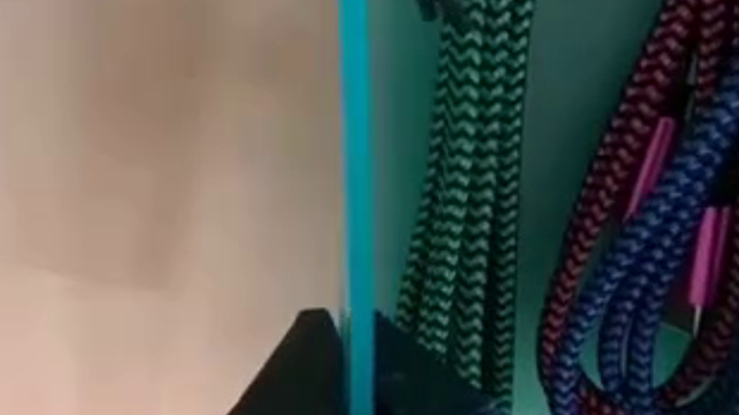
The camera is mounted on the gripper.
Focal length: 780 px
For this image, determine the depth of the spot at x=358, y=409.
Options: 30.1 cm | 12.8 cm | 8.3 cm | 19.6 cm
8.3 cm
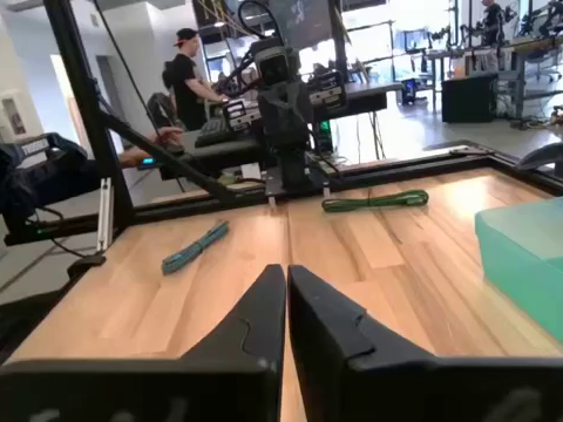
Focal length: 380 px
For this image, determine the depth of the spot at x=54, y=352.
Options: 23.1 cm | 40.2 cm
40.2 cm
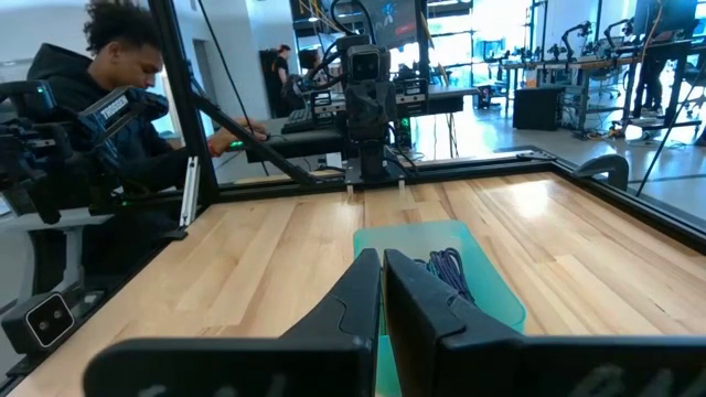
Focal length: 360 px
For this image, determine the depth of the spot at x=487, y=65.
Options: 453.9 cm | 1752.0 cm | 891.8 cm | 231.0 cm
453.9 cm
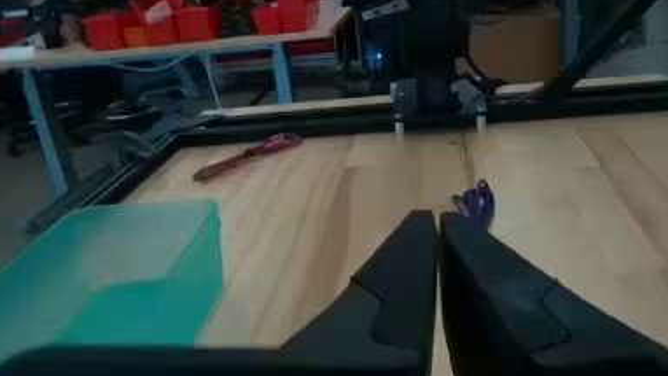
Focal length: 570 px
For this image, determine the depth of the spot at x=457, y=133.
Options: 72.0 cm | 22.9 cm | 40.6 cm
72.0 cm
